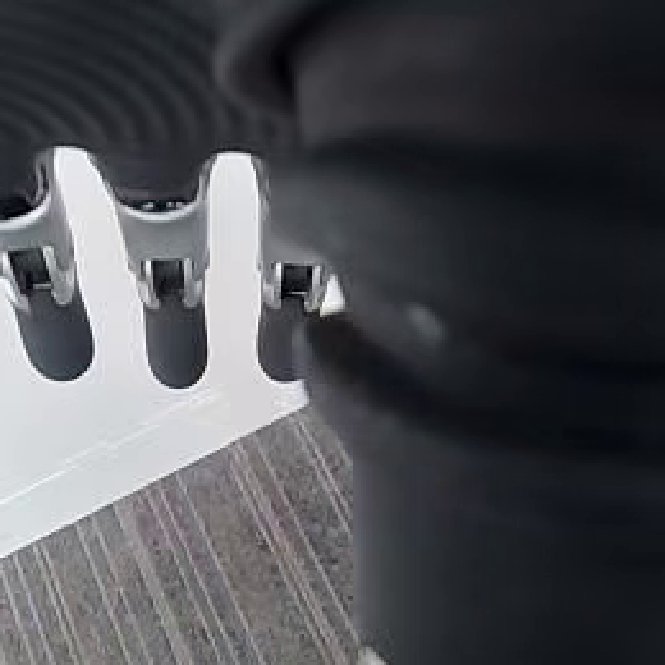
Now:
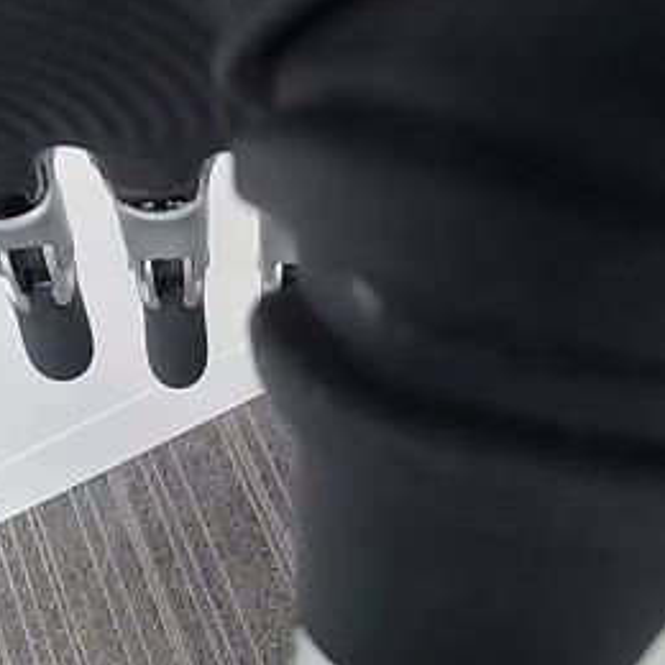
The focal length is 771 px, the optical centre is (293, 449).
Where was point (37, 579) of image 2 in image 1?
[44, 614]
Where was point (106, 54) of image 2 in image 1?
on the gripper
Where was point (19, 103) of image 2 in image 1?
on the gripper
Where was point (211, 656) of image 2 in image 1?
out of view
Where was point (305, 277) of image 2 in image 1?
on the gripper
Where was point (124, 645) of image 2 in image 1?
out of view
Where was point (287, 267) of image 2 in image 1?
on the gripper
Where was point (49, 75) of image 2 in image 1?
on the gripper
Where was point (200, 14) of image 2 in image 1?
on the gripper
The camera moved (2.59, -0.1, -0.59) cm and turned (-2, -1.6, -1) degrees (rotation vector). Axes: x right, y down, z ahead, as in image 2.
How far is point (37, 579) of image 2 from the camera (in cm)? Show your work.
Same point in image 1: (44, 614)
Lens distortion: small
Corrected for the turn = (44, 614) rotated by (2, 1.6, 1) degrees = (67, 581)
Parallax in x = 67 - 37 = 30 px
Pixels from centre = 67 - 293 = -226 px
Depth = (focal length · move right - pixels from centre · move ahead) / parallax = (771 · 2.59 - (-226) · (-0.59)) / 30 = (1996.89 - 133.34) / 30 = 1863.55 / 30 = 62.1 cm
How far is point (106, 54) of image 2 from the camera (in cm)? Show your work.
Same point in image 1: it moves with the camera, so can't triangulate
Depth ≈ 7.2 cm
